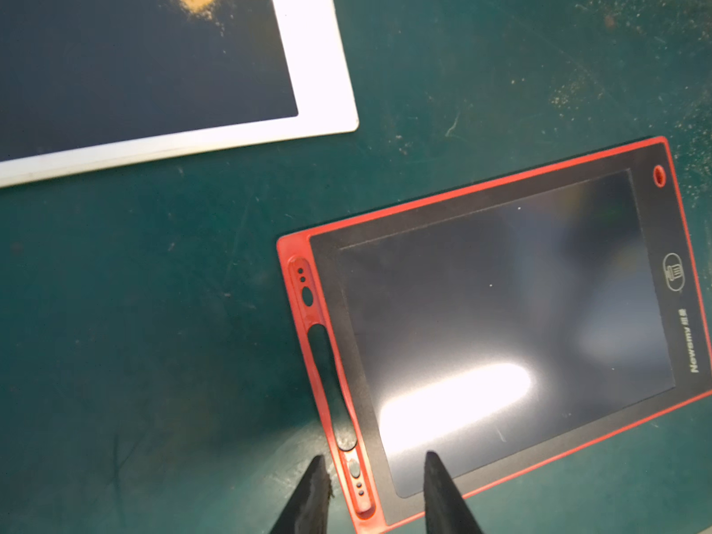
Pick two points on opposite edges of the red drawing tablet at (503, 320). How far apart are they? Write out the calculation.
Actual size ≈ 14.6 cm
Edges: (468, 186), (542, 464)
Size in the image = √((542 − 468)² + (464 − 186)²) = 288 px
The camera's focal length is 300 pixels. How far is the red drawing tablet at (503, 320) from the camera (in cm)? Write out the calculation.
Depth = focal length × actual size / size in the image = 300 × 14.6 / 288 = 15.2 cm
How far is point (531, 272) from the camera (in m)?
0.160
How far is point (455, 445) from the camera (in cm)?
15.6
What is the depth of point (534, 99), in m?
0.160
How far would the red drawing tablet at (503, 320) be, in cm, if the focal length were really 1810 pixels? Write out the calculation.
Depth = focal length × actual size / size in the image = 1810 × 14.6 / 288 = 91.8 cm
